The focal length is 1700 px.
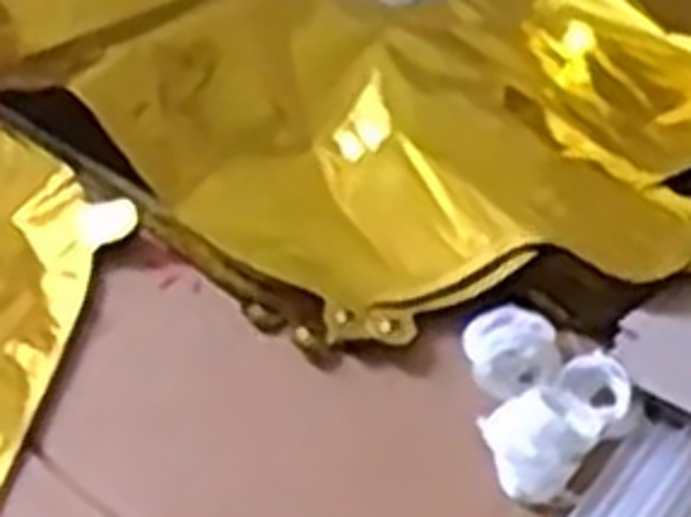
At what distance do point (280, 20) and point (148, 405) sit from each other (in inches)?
7.50

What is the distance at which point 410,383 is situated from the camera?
0.578 m

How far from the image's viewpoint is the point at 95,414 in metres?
0.558

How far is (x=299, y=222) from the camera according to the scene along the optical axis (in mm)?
615

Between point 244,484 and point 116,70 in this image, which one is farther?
point 116,70

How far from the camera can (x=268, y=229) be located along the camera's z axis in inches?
24.03

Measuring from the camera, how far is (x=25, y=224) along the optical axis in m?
0.606

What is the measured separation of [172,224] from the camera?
61.1 cm

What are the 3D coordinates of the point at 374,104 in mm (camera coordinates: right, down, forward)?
(11, -58, 653)

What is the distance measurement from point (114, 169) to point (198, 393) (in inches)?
4.17

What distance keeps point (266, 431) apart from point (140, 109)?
0.142 metres

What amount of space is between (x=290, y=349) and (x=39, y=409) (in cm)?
9.0

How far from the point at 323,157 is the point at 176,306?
8.3 centimetres

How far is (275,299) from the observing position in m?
0.597

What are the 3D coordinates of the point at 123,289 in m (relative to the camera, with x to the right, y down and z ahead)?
(-0.079, 0.011, 0.599)

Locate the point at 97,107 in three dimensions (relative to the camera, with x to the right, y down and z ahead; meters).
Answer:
(-0.092, -0.056, 0.629)

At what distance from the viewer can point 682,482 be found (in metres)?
0.547

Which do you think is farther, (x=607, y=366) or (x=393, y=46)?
(x=393, y=46)

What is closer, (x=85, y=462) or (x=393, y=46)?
(x=85, y=462)

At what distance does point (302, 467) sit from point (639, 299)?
134 millimetres

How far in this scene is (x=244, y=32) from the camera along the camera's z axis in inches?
26.60
